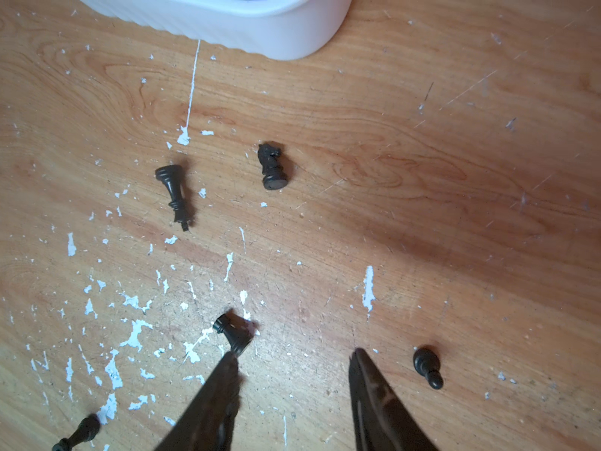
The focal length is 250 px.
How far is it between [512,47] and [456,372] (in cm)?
19.0

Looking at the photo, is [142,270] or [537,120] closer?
[537,120]

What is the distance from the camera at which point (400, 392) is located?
173 millimetres

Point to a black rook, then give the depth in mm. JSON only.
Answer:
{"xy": [233, 335], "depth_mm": 183}

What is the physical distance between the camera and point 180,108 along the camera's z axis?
196 millimetres

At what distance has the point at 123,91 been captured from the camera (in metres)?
0.206

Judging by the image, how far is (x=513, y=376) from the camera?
160 millimetres

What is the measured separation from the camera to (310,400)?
0.606 feet

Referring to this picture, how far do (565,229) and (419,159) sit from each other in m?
0.090

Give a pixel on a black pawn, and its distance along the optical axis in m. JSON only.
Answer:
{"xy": [426, 367], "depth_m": 0.158}

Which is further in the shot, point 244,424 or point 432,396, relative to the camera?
point 244,424

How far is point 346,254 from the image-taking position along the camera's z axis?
176mm

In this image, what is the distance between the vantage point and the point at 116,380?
8.53 inches

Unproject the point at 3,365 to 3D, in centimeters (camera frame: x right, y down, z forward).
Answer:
(-28.8, 12.7, 24.1)

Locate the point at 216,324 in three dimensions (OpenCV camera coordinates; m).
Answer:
(-0.061, 0.066, 0.183)

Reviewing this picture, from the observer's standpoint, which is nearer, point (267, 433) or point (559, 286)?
point (559, 286)

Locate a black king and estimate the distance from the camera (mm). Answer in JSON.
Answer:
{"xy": [174, 192], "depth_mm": 187}

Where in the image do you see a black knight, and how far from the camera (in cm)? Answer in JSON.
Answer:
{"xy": [272, 166], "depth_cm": 17.2}

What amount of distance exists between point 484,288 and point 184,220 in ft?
0.685

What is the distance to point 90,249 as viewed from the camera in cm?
21.7

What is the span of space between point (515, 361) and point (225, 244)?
0.663 feet
